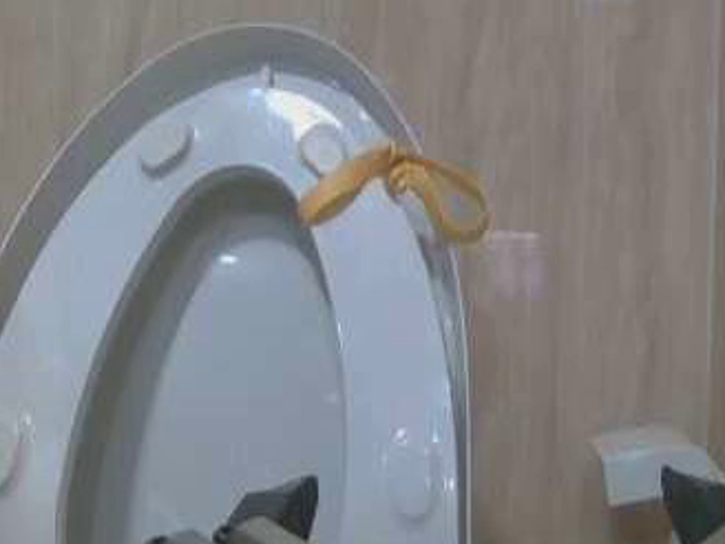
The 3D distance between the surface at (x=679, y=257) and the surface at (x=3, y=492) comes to 22.5 inches.
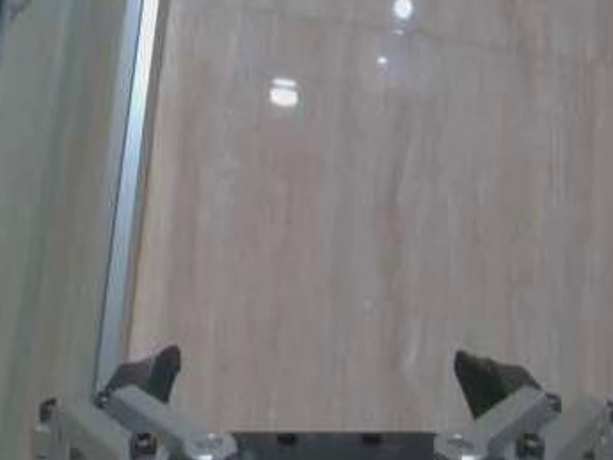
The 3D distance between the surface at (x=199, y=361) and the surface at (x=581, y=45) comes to 17.7 inches.
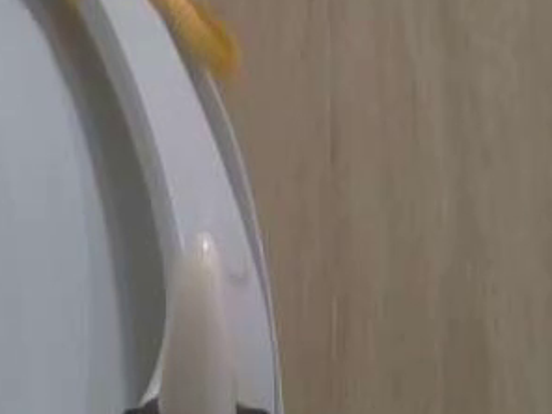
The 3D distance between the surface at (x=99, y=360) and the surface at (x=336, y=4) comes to 20.7 inches.
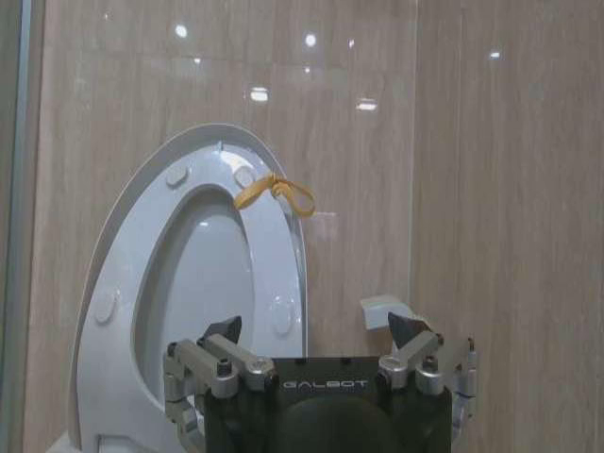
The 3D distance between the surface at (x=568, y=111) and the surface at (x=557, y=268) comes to 4.4 inches.
